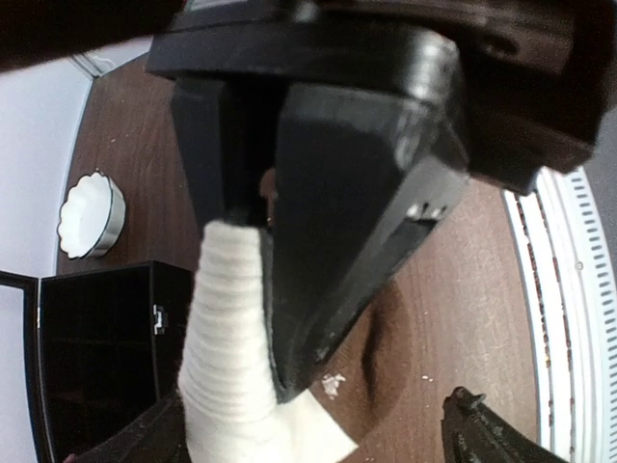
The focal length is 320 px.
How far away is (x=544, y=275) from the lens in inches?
11.83

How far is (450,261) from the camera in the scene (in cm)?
32.9

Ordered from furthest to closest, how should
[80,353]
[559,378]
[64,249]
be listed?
[64,249] > [80,353] > [559,378]

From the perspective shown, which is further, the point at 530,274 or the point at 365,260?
the point at 530,274

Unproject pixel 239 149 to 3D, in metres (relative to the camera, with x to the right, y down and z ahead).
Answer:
(-0.014, -0.016, 0.055)

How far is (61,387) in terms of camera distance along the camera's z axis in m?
0.331

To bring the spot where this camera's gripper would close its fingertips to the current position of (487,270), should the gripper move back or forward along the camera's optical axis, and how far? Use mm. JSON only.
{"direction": "forward", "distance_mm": 225}

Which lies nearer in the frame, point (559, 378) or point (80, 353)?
point (559, 378)

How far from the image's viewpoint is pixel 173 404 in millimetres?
77

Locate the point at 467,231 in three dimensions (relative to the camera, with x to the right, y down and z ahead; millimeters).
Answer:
(165, -11, 333)

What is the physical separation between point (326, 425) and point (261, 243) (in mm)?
66

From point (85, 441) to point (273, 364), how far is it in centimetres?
47.6

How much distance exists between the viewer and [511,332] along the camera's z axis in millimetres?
296

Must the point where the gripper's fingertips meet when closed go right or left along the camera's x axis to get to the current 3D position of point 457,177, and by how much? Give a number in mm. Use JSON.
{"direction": "right", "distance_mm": 27}

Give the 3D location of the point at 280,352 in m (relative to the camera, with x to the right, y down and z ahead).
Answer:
(-0.008, 0.024, 0.067)

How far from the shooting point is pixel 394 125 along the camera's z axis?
0.116 ft

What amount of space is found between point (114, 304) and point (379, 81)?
417 mm

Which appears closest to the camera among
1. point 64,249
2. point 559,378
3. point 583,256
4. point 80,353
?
point 559,378

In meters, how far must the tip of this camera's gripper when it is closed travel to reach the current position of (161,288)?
0.284

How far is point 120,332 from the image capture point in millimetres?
336

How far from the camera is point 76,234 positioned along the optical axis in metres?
0.428

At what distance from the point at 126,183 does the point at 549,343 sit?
0.620m

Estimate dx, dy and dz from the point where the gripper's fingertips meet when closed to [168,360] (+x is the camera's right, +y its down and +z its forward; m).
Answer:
(-0.161, 0.075, 0.215)

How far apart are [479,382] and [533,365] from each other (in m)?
0.066

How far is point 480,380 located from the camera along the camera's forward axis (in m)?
0.292

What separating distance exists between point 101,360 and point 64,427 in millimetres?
149

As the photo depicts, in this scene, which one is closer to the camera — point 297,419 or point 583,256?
point 297,419
